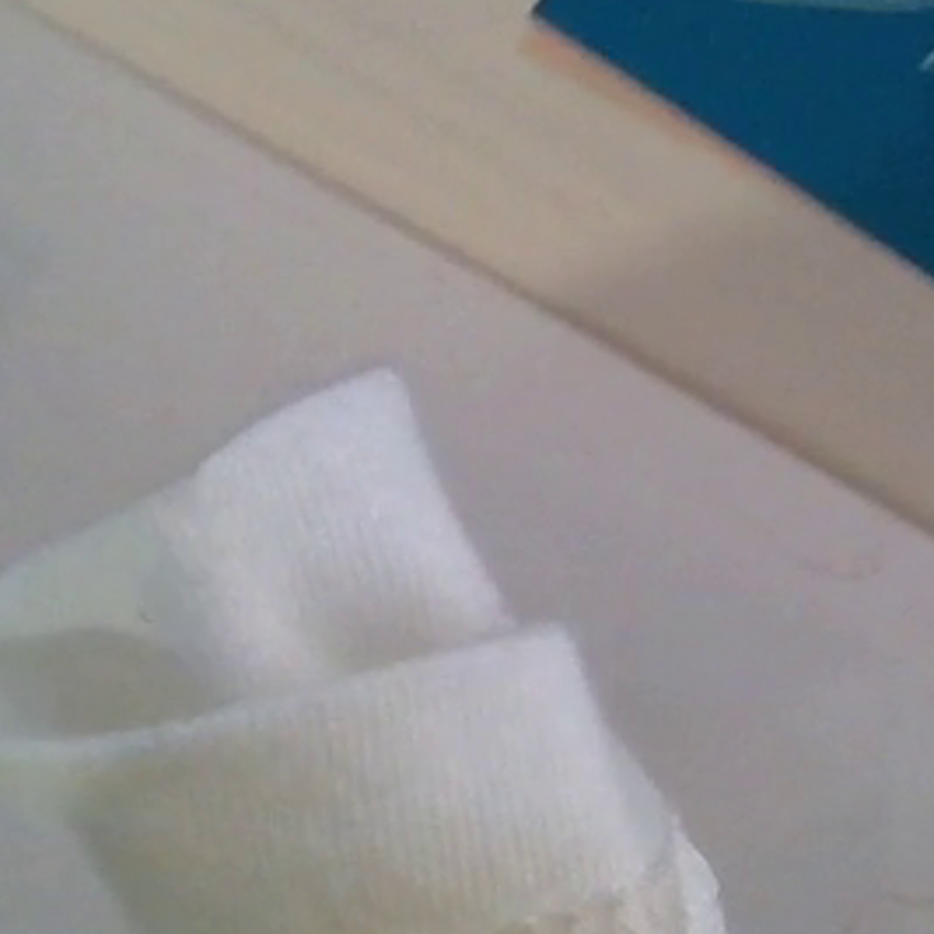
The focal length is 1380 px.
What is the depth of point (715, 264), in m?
0.64
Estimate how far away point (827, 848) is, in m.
0.61
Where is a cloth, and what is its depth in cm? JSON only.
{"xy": [355, 788], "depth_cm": 7.3}
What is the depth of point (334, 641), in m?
0.08
